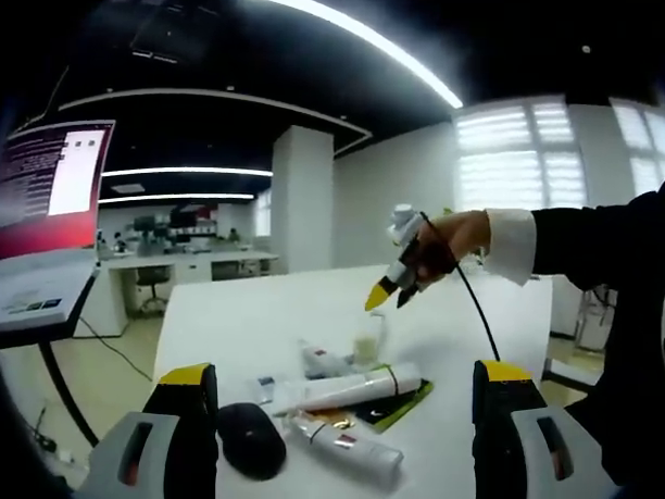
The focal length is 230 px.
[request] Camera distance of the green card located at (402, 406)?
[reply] 22 cm
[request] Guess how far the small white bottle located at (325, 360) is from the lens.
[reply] 30 cm
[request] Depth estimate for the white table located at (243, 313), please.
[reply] 58 cm
